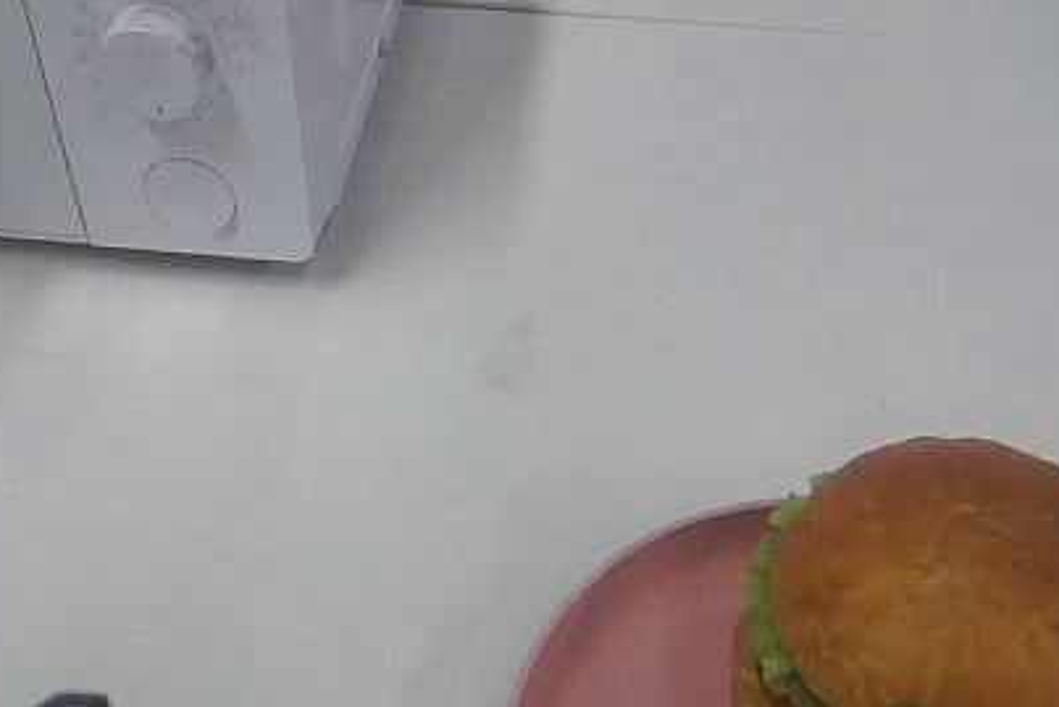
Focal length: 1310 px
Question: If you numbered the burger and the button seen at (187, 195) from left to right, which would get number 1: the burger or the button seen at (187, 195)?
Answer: The button.

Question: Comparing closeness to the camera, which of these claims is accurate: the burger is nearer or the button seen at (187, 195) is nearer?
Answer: The burger is nearer.

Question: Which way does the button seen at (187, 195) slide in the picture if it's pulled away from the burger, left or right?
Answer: Left.

